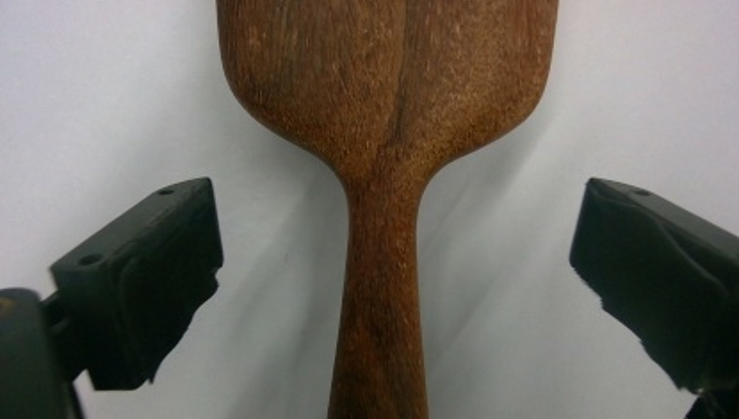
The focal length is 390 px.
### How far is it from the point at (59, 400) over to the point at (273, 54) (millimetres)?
74 mm

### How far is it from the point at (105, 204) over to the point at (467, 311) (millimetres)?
119 mm

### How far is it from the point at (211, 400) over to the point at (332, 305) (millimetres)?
47 mm

